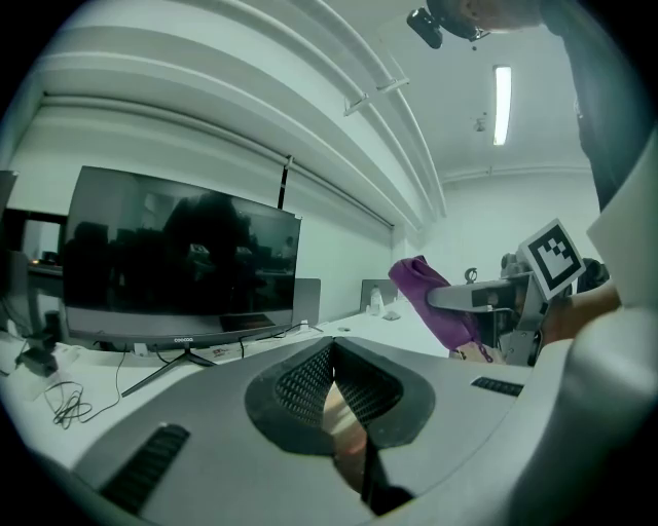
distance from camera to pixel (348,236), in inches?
It's 54.7 inches away.
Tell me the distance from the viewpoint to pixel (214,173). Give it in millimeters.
607 millimeters, roughly.
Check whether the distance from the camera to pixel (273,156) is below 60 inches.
yes
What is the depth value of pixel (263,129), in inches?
About 25.7 inches from the camera.
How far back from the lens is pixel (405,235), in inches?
That's 80.4 inches.
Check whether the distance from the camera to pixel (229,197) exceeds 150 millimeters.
yes
